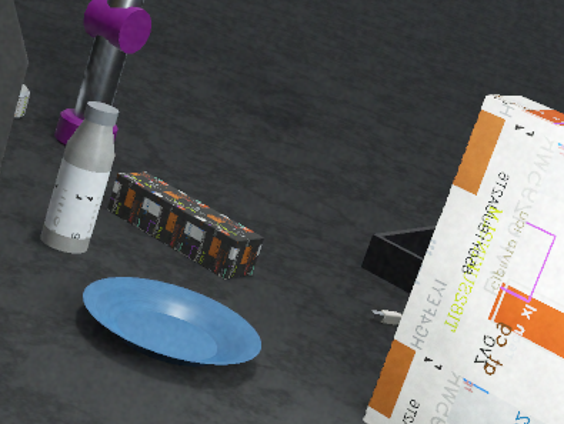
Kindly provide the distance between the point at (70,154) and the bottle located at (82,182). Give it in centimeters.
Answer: It comes to 2.7 centimeters.
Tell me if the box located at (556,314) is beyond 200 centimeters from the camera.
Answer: No.
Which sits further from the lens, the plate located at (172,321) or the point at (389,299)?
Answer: The point at (389,299) is further.
